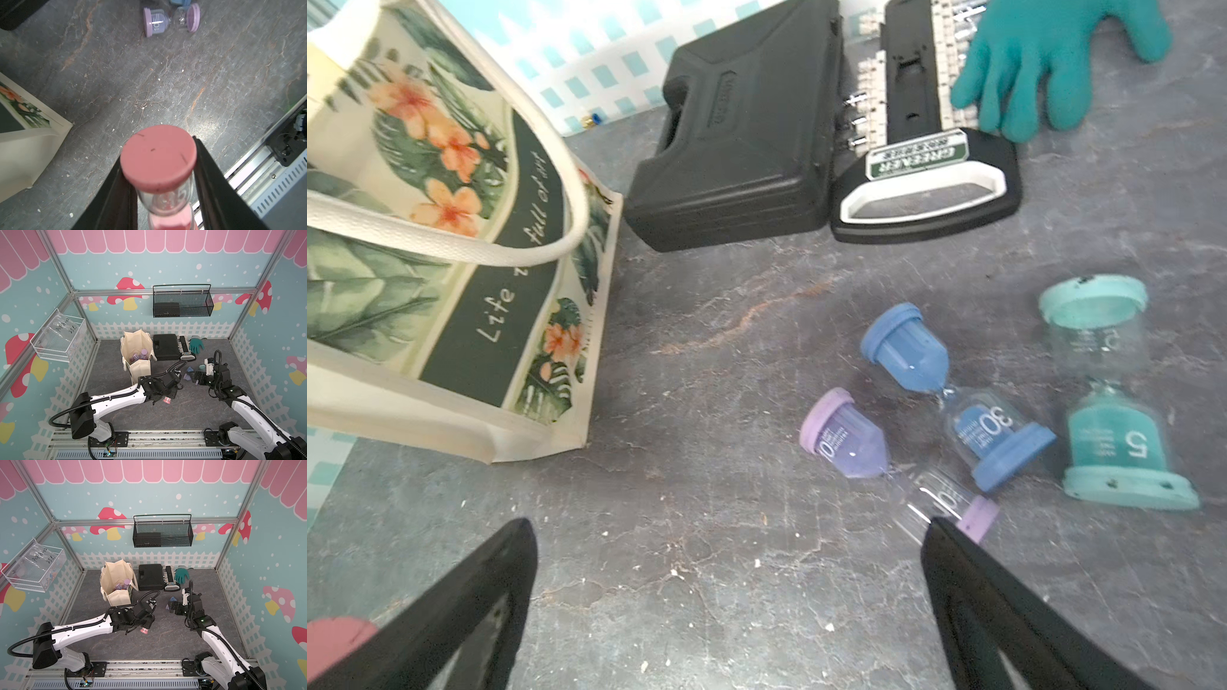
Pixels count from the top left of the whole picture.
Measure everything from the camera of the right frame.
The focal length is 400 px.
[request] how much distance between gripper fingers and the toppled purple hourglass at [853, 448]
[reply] 15.0 cm
